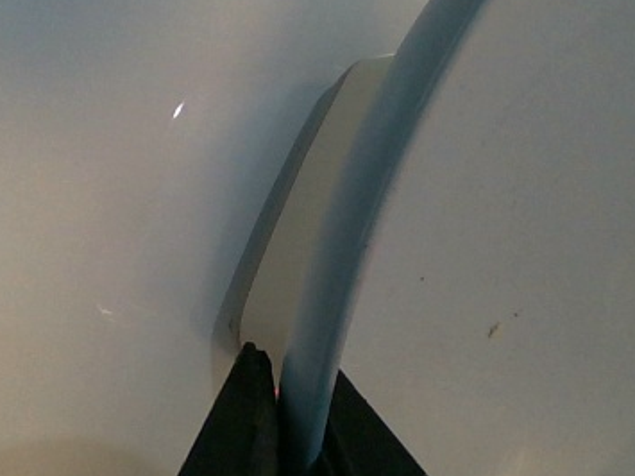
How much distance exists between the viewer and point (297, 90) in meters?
0.490

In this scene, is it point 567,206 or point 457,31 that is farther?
point 567,206

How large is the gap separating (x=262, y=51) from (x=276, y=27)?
2.1 cm

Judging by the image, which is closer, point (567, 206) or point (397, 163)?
point (397, 163)

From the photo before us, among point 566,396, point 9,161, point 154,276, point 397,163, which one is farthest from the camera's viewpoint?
point 154,276

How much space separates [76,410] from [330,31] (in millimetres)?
307

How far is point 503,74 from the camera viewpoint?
12.3 cm

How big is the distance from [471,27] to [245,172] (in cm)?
38.7

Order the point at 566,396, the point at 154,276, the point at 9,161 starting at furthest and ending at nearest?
the point at 154,276
the point at 9,161
the point at 566,396

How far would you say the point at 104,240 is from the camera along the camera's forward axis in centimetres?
39.9

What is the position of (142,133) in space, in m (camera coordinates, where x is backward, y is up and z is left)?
(-0.412, 0.062, 0.104)

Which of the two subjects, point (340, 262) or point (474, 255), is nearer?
point (340, 262)

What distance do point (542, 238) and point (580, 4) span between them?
0.043m

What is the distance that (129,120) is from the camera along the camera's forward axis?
40.6 cm

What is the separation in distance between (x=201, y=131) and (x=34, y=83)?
109mm

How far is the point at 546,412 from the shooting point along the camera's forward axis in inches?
6.50

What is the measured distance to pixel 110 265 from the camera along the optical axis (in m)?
0.402

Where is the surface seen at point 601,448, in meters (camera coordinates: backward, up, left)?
(-0.186, -0.051, -0.068)

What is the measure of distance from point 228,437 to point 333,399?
0.045ft

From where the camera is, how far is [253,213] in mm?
470

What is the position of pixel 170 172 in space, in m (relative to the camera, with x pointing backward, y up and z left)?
(-0.426, 0.040, 0.089)

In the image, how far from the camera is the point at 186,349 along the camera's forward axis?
440 mm

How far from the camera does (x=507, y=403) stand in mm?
154
